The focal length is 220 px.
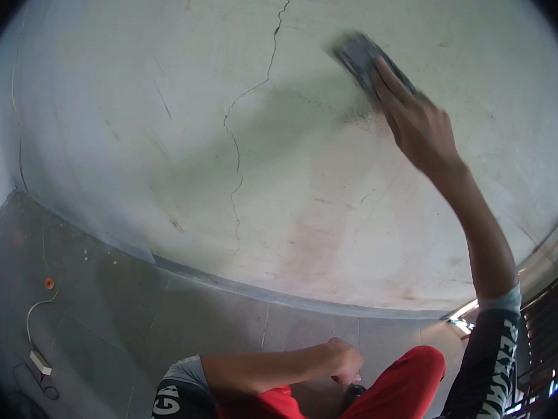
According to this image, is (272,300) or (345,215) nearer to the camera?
(345,215)

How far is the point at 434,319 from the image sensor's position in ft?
2.759

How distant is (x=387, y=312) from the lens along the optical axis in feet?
2.526

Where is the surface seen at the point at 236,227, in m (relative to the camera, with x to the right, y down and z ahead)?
(-0.102, 0.043, 0.504)

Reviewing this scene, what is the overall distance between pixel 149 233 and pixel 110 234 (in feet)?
0.775

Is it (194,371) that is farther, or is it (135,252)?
(135,252)

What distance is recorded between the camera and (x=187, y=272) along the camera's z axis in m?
0.729

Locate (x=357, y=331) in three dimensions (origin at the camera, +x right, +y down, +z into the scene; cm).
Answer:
(33.6, 51.6, 76.3)

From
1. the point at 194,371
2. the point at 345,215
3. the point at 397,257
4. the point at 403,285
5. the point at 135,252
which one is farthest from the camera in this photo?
the point at 135,252

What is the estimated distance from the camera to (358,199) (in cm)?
39.9

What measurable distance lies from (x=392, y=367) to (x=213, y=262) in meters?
0.592

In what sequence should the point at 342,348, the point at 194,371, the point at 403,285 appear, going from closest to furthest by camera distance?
the point at 194,371 < the point at 342,348 < the point at 403,285

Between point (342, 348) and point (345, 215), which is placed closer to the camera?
point (342, 348)

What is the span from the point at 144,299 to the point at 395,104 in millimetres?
899

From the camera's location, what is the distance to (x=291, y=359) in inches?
9.84

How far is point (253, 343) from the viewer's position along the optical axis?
0.641m

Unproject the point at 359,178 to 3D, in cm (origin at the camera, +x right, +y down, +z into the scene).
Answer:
(14.5, -5.7, 36.5)

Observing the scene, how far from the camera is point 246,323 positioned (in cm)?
69.1

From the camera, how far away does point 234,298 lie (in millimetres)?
748

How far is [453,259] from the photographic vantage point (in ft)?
1.609

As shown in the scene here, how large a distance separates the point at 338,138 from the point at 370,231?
0.238 m

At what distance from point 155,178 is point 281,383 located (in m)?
0.470

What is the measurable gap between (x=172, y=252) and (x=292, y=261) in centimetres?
39.5
